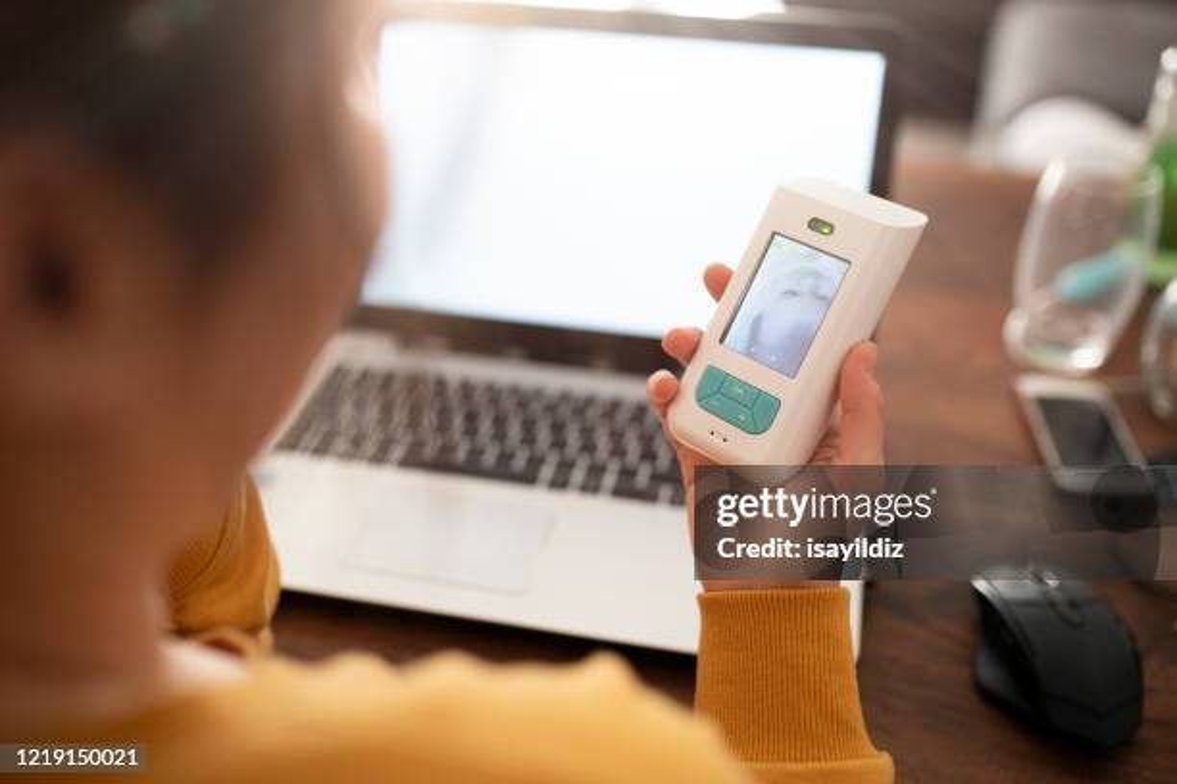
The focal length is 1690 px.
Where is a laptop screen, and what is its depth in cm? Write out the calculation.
Pixel: (599, 166)
Endpoints: (395, 200), (879, 116)
Apparent span = √((879 - 395)² + (200 - 116)²) = 491 px
True span ≈ 30.7 cm
Distance from the camera = focal length · true span / apparent span = 1690 · 30.7 / 491 = 105.7 cm
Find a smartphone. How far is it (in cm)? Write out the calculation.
Pixel: (1076, 429)
Endpoints: (1026, 375), (1112, 467)
Apparent span = √((1112 - 1026)² + (467 - 375)²) = 126 px
True span ≈ 8.2 cm
Distance from the camera = focal length · true span / apparent span = 1690 · 8.2 / 126 = 110.0 cm
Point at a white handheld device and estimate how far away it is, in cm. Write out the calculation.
Pixel: (793, 323)
Endpoints: (714, 460), (868, 195)
Apparent span = √((868 - 714)² + (460 - 195)²) = 306 px
True span ≈ 16.0 cm
Distance from the camera = focal length · true span / apparent span = 1690 · 16.0 / 306 = 88.4 cm
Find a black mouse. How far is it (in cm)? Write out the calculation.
Pixel: (1056, 656)
Endpoints: (981, 573), (1131, 735)
Apparent span = √((1131 - 981)² + (735 - 573)²) = 221 px
True span ≈ 11.5 cm
Distance from the camera = focal length · true span / apparent span = 1690 · 11.5 / 221 = 87.9 cm
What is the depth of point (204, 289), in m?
0.613
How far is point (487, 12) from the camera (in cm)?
104.2
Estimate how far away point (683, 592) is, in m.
0.938
